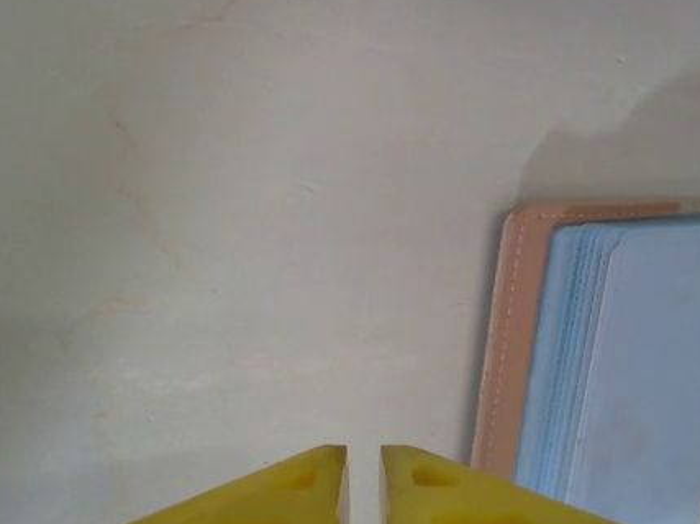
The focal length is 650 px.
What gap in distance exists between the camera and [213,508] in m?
0.073

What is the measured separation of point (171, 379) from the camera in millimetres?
128

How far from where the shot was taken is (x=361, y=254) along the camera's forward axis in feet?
0.454

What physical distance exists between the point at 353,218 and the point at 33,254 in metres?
0.061

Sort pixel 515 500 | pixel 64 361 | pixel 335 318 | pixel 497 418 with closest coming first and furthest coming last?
pixel 515 500
pixel 64 361
pixel 335 318
pixel 497 418

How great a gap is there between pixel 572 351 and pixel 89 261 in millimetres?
112

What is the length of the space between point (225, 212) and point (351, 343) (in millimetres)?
42

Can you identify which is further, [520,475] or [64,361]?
[520,475]

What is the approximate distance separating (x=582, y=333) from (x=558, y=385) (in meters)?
0.015

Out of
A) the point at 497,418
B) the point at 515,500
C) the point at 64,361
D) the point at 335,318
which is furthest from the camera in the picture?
the point at 497,418

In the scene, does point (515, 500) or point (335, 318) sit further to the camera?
point (335, 318)

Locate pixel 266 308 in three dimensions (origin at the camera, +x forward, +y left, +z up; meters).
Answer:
(0.133, 0.017, -0.009)

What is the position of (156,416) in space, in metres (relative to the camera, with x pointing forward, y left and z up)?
(0.129, 0.038, -0.031)

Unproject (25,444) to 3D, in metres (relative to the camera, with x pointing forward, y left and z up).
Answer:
(0.120, 0.060, -0.034)

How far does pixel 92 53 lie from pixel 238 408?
75 millimetres

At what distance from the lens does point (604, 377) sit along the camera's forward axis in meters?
0.163

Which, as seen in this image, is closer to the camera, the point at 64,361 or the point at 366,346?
the point at 64,361

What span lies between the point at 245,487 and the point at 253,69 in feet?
0.243

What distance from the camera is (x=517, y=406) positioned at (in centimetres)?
16.2

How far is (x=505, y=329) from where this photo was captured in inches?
6.14

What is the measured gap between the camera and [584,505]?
0.173 m

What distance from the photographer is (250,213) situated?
0.411ft

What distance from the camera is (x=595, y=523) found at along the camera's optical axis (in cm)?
6.8
